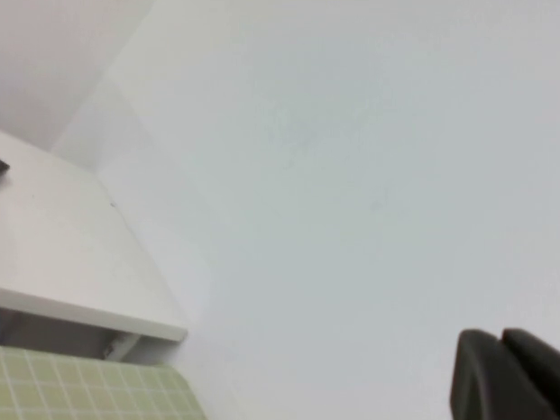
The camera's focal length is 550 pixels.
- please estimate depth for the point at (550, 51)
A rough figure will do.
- It's about 74 cm away.
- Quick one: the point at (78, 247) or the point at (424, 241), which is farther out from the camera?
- The point at (78, 247) is deeper.
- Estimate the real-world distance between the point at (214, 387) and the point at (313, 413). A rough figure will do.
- About 21 cm, straight-line.
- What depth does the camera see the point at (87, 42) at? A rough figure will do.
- That's 145 cm.
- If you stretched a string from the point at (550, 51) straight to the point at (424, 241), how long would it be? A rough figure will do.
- Close to 30 cm.
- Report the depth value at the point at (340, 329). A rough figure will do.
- Maybe 85 cm.
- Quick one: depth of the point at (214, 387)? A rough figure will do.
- Maybe 97 cm.
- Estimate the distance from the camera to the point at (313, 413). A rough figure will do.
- Approximately 84 cm.
